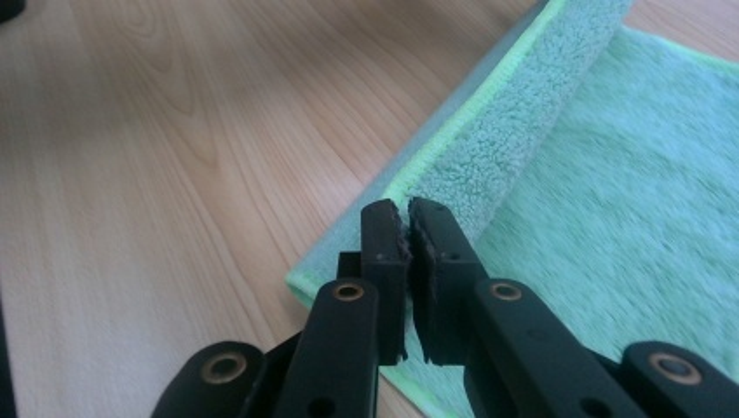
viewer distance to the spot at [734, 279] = 15.7 cm
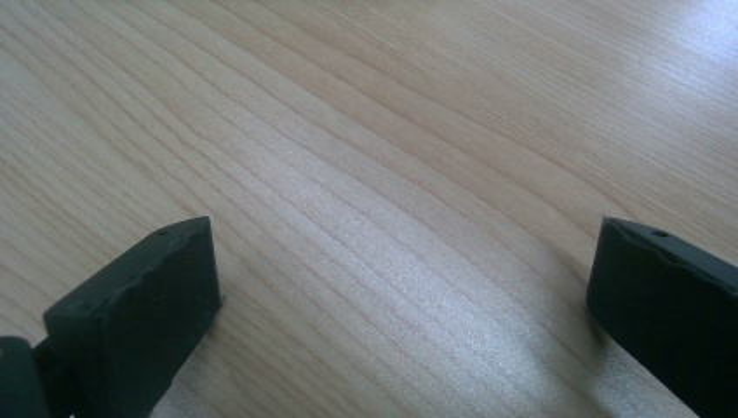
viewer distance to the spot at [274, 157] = 11.6 cm
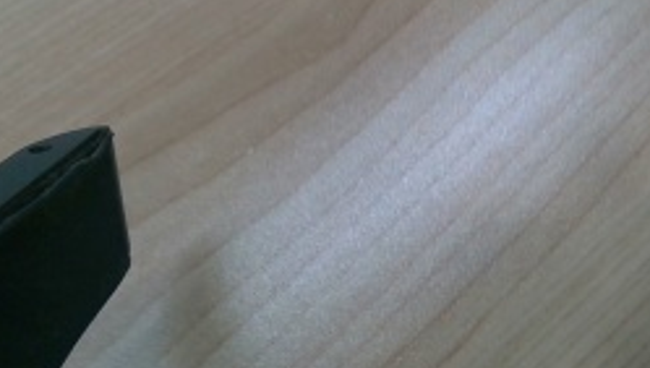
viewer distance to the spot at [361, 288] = 11.3 cm
